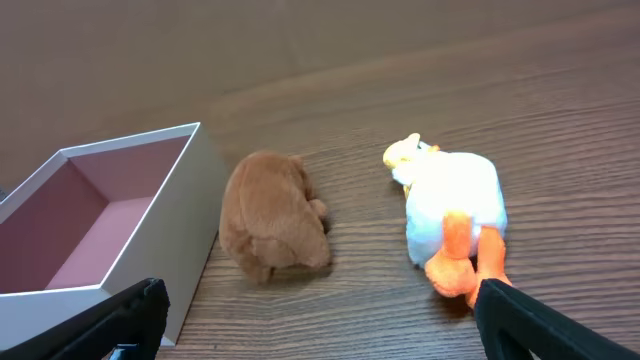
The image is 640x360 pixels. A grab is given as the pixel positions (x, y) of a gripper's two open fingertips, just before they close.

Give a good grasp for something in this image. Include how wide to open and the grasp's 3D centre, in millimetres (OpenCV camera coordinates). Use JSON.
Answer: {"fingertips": [[395, 201], [503, 181]], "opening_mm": 83, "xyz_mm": [104, 10, 256]}

